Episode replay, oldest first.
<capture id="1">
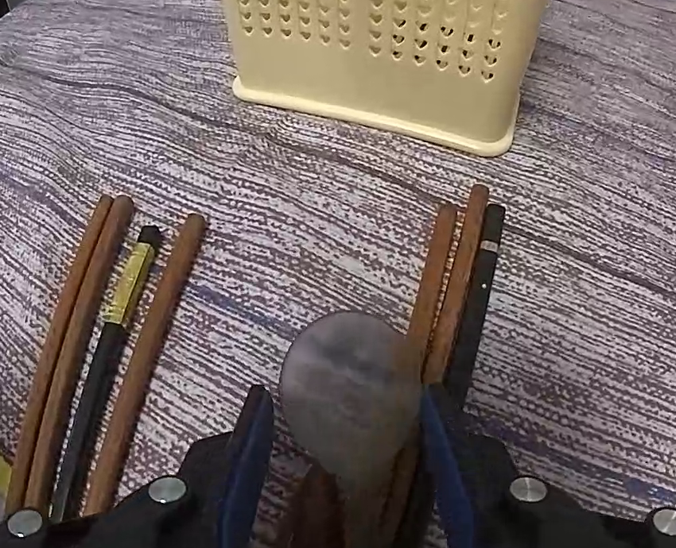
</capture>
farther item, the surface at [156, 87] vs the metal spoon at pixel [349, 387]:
The surface at [156, 87].
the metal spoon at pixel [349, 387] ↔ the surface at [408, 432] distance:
0.8 inches.
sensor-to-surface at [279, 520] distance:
4.6 inches.
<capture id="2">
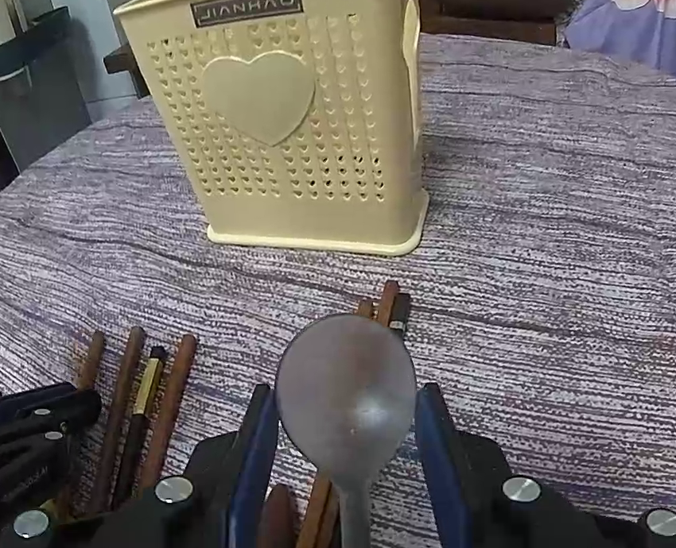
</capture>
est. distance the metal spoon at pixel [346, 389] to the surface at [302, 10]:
5.9 inches.
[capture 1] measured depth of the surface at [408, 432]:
4.8 inches.
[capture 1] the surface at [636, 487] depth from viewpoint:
4.6 inches.
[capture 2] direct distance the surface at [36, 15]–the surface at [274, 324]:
38.4 inches.
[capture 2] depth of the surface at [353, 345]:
5.0 inches.
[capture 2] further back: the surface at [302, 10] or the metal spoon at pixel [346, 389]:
The surface at [302, 10].
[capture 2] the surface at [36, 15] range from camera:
30.3 inches.
